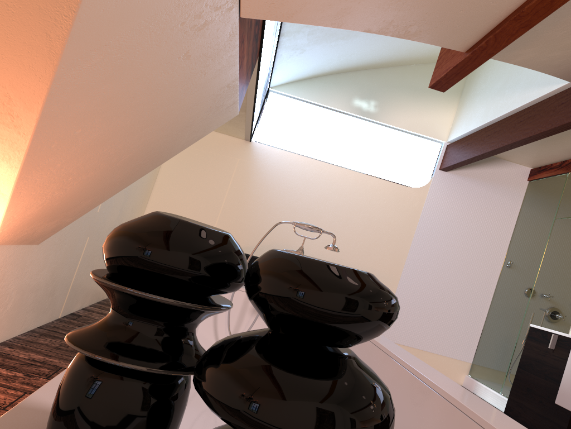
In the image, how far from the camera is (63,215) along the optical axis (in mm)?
2464

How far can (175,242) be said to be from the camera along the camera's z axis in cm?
37

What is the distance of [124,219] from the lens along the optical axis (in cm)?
438

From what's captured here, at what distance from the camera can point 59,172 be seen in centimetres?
188

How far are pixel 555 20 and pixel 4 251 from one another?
277cm

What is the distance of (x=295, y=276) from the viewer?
1.09 feet

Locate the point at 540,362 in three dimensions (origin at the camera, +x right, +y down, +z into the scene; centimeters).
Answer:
(113, 57, 219)

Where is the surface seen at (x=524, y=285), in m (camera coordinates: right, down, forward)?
(2.40, 0.51, 4.94)

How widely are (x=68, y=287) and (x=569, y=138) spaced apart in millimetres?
4341

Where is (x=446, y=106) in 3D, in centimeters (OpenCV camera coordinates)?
(179, -142, 549)

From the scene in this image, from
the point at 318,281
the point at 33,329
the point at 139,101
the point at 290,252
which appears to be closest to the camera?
the point at 318,281

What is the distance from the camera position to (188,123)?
2.36 m

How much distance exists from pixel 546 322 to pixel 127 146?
13.1 ft

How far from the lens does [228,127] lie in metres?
4.87

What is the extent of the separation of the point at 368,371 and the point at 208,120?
2.33 meters

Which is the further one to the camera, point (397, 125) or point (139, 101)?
point (397, 125)

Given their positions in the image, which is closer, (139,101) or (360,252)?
(139,101)

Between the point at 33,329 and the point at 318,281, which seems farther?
the point at 33,329

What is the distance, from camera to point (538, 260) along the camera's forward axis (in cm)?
486

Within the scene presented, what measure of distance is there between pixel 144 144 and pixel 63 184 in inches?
15.4

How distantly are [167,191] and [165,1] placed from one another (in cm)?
400

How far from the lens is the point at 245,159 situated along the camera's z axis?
5247 millimetres

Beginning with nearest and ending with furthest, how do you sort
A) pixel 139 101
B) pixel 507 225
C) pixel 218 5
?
1. pixel 218 5
2. pixel 139 101
3. pixel 507 225
